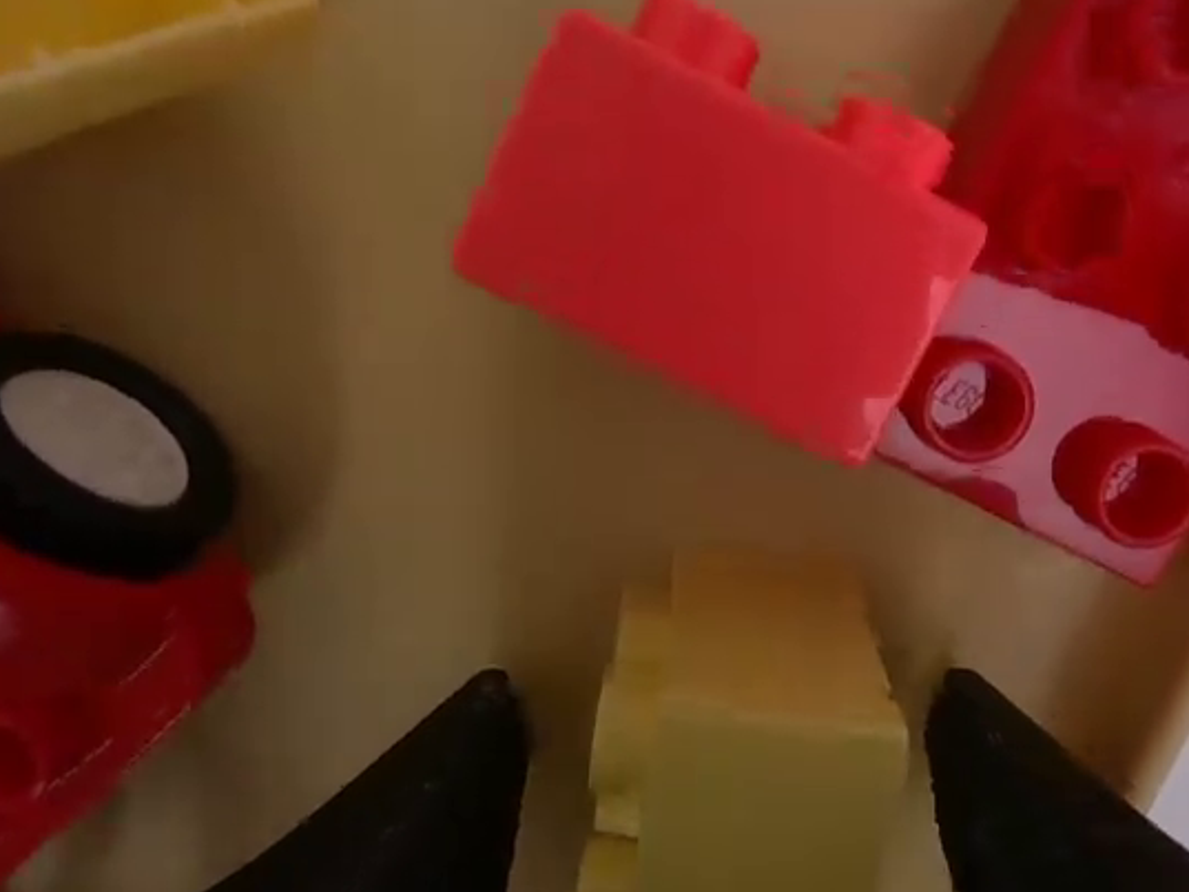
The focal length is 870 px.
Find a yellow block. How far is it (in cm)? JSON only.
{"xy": [749, 762], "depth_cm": 6.5}
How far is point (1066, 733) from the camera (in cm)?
9.6
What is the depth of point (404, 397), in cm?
9.1
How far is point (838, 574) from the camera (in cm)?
9.3
